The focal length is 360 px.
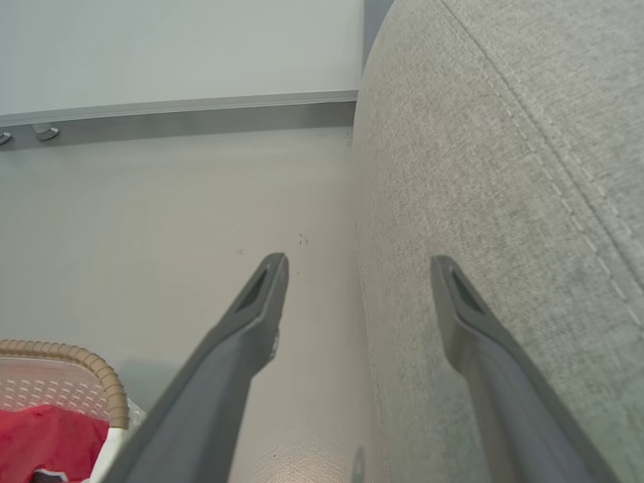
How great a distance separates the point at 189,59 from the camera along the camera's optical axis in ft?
1.685

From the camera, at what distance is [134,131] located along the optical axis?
0.642 meters

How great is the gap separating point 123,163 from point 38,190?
0.410ft

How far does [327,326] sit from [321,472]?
0.137m

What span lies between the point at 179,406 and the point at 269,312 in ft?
0.102

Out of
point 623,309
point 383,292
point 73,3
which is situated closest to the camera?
point 623,309

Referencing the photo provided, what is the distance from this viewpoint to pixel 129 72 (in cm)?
52.2

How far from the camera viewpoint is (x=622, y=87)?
9.8cm

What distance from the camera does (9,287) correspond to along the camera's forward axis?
45.2cm

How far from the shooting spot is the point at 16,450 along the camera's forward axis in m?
0.279

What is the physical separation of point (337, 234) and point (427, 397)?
360 mm

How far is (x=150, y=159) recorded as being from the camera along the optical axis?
1.938 feet

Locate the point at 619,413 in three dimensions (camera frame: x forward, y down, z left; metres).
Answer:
(0.068, 0.035, -0.061)

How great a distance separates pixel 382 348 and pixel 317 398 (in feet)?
0.658

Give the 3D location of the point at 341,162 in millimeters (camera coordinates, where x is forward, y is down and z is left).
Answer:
(565, -125, -32)

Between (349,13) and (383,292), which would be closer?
(383,292)

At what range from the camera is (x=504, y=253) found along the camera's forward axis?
10.0 cm

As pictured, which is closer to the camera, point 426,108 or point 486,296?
point 486,296

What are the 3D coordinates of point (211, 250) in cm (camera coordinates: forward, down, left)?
(47.1, 1.1, 14.1)

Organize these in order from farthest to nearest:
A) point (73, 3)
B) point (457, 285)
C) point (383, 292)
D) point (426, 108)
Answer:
point (73, 3) > point (383, 292) > point (426, 108) > point (457, 285)

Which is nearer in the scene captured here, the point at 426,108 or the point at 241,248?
the point at 426,108

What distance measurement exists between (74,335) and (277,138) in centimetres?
40.1

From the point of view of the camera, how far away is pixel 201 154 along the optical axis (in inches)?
23.36
